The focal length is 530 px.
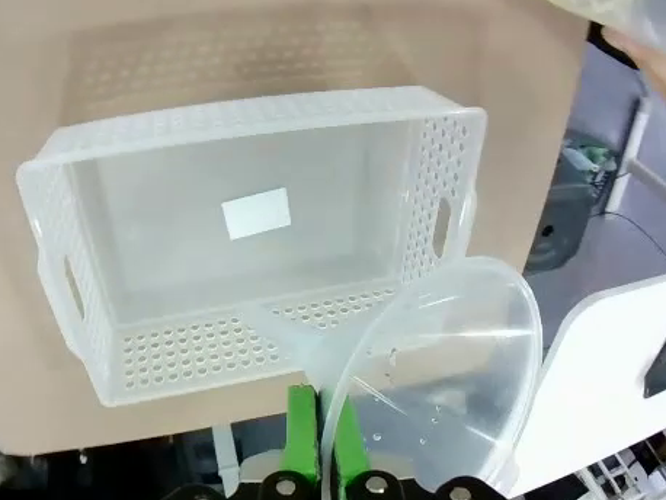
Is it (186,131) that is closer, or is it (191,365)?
(186,131)

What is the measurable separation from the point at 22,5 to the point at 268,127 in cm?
17.7

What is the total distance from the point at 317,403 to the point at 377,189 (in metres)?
0.305

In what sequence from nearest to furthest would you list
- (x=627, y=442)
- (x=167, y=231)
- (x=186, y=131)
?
(x=186, y=131), (x=167, y=231), (x=627, y=442)

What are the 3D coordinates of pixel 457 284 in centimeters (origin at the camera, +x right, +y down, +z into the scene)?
(3.8, 1.0, 15.8)

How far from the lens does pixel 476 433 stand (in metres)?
0.174

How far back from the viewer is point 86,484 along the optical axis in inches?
56.97

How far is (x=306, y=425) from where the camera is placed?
12.5cm

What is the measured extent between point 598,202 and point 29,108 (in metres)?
1.943

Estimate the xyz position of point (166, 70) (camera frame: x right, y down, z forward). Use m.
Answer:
(-0.107, -0.119, 0.320)

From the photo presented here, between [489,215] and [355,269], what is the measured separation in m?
0.138

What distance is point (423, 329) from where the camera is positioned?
17.2 centimetres

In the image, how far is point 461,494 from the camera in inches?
3.88

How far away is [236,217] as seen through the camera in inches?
15.83

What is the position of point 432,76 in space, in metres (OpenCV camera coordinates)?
(0.076, -0.132, 0.381)

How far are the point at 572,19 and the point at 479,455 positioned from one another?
0.370 meters

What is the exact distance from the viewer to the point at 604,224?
1.924 m

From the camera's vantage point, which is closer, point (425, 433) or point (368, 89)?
point (425, 433)

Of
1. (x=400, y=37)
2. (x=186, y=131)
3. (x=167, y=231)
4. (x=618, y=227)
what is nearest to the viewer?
(x=186, y=131)

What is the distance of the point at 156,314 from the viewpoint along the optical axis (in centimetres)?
43.0

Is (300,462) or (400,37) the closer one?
(300,462)

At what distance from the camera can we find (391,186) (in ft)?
1.415

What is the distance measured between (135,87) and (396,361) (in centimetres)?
25.4
